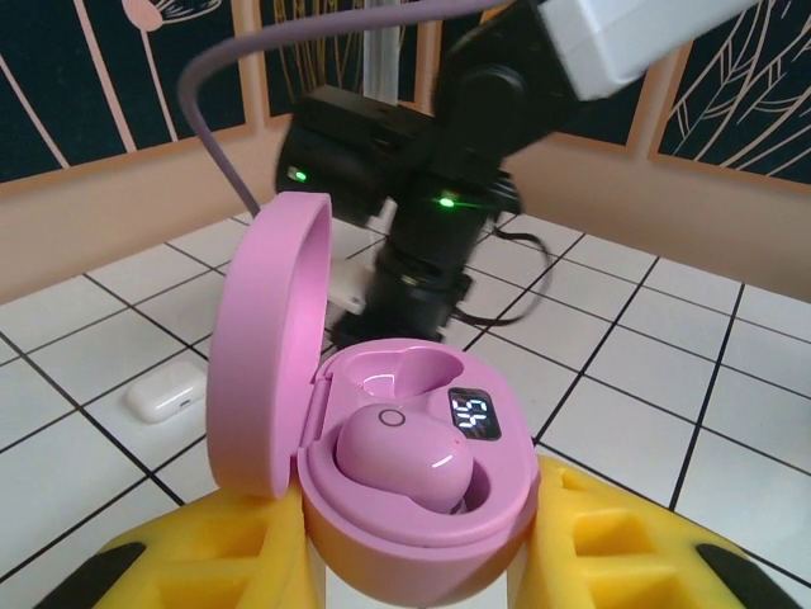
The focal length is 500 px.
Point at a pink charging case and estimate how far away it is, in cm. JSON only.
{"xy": [395, 548], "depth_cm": 6.7}
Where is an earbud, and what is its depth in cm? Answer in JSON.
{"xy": [393, 449], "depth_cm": 7.4}
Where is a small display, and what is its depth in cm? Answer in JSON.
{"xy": [472, 405], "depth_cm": 9.4}
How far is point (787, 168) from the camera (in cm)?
59.0
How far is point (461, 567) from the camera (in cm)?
6.8
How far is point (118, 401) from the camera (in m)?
0.40
